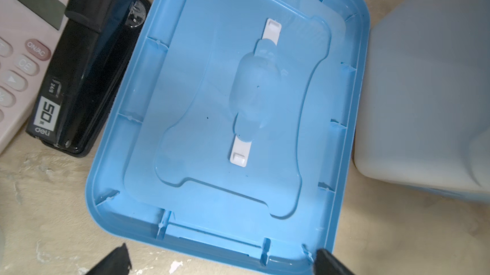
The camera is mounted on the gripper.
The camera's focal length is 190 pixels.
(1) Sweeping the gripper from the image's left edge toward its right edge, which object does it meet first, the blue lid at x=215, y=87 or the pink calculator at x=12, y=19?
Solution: The pink calculator
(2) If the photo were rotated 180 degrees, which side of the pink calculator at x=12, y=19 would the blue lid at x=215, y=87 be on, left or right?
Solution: Left
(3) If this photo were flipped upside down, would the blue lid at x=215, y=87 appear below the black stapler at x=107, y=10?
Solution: No
